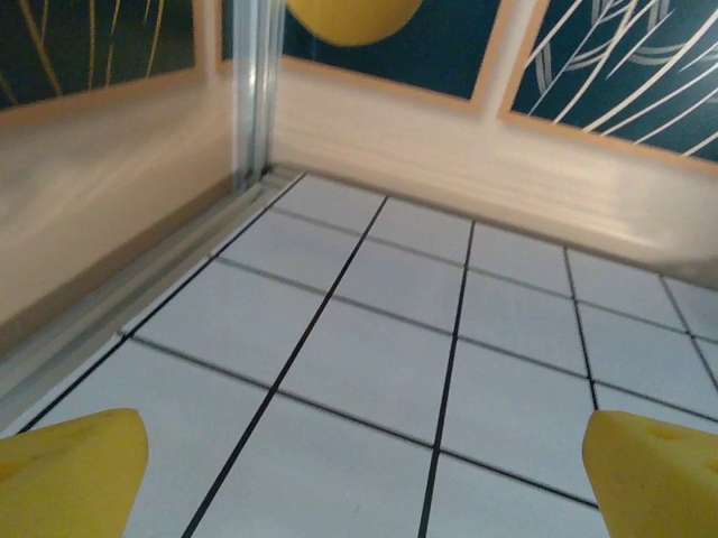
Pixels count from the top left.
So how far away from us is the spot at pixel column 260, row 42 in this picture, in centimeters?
roughly 46.9 centimeters
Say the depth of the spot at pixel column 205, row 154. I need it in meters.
roughly 0.475 meters
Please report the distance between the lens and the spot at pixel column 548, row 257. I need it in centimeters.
roughly 45.1 centimeters
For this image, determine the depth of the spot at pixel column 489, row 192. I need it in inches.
roughly 19.8 inches
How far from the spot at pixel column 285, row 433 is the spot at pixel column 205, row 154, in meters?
roughly 0.340 meters
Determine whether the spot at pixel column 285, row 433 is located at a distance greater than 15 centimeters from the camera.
yes
